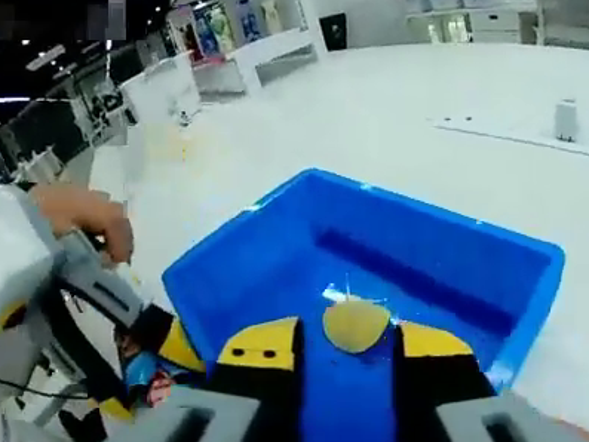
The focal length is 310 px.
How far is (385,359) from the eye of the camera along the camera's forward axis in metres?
0.19

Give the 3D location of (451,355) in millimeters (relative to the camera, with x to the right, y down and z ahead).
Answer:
(45, 43, 81)

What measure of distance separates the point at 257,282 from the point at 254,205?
0.07 meters

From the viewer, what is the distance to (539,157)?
0.28 m

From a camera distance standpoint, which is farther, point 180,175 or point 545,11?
point 545,11

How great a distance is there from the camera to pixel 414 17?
80.45 inches

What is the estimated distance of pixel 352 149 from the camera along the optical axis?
449 mm

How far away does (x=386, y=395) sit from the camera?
0.17 m

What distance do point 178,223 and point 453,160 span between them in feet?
1.30

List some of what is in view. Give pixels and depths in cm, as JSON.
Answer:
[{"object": "blue box", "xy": [515, 275], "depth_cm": 14.9}]

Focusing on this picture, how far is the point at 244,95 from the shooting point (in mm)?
1049

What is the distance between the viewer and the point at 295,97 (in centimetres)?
78.7

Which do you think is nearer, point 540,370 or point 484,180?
point 540,370

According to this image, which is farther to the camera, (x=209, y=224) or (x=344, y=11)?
(x=344, y=11)

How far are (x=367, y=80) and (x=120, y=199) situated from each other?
668 mm

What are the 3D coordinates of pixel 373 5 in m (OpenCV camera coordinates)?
(0.627, -1.879, 2.193)

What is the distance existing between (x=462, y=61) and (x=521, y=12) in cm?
160.0

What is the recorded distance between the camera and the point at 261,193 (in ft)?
1.44
